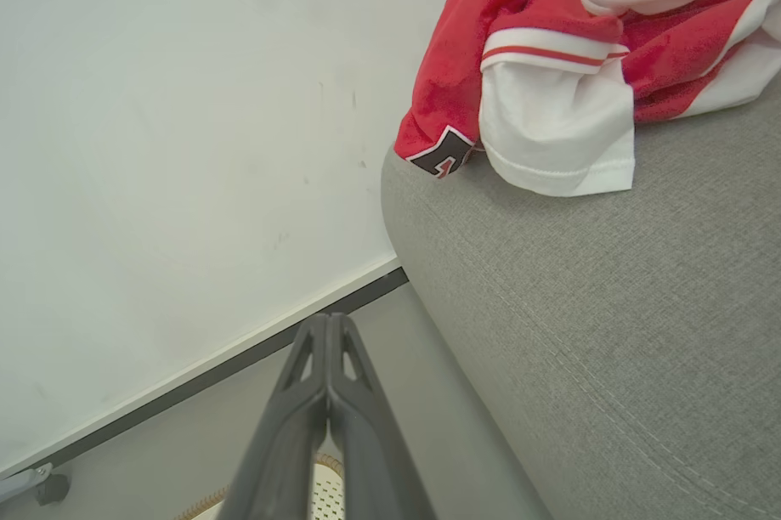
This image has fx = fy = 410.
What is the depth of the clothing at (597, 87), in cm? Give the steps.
Real span ≈ 19.2 cm
Opposite edges: (415, 87), (763, 87)
Apparent span = 763 - 415 = 348 px
Distance = focal length × real span / apparent span = 410 × 19.2 / 348 = 22.6 cm
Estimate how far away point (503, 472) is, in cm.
50.3
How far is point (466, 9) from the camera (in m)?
0.233
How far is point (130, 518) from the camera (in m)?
0.739
